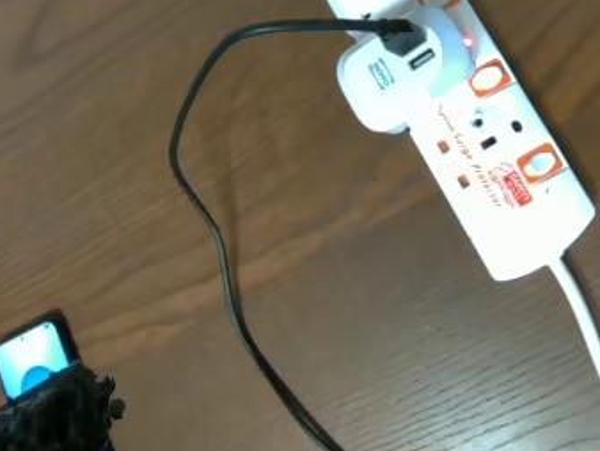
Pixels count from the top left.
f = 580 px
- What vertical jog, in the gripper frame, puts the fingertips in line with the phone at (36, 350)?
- Down by 22.3 cm
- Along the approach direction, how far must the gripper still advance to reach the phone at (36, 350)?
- Approximately 26.9 cm
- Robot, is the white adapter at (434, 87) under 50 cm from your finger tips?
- Yes
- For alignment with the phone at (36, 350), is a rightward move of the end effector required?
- No
